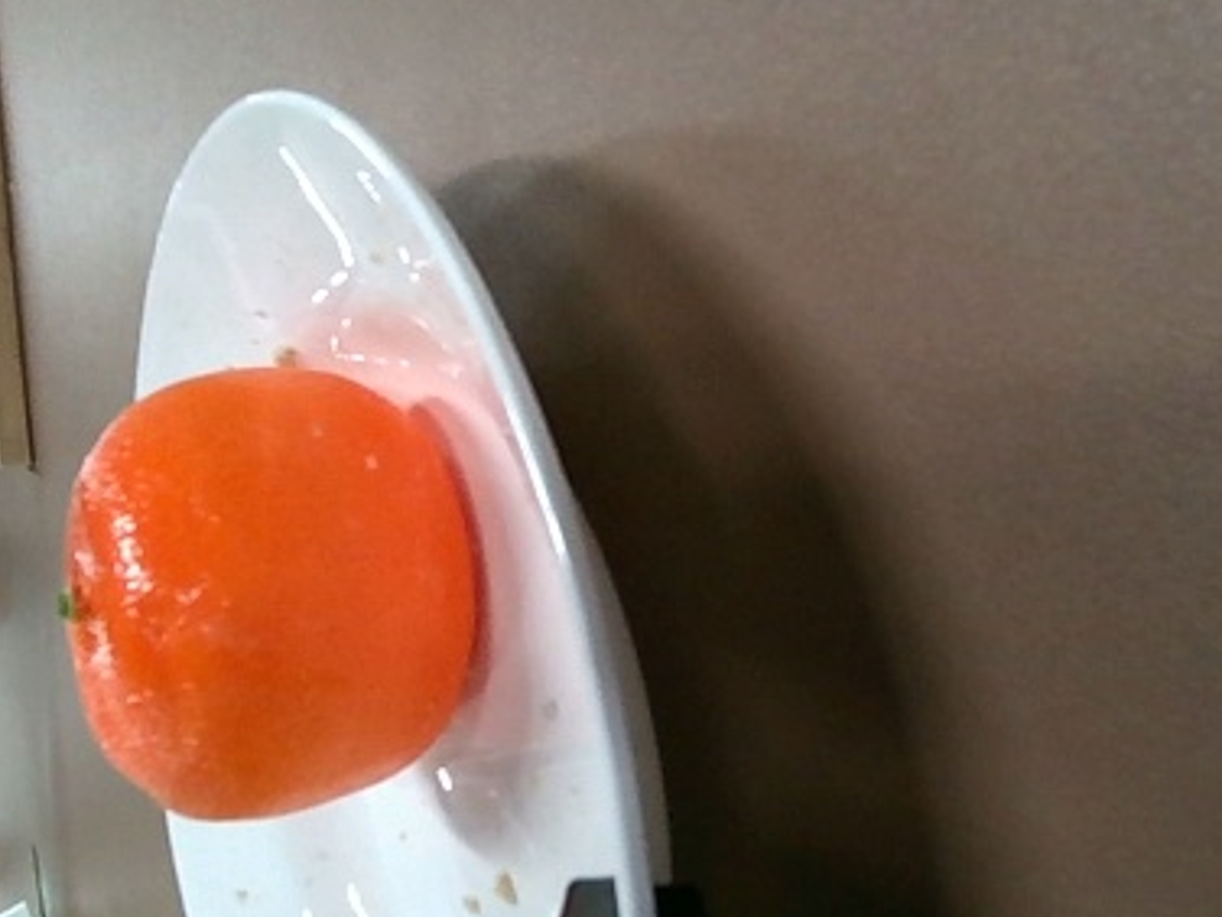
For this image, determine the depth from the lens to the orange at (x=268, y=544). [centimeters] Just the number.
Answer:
18.9
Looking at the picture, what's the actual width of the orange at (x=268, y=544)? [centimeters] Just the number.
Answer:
6.4
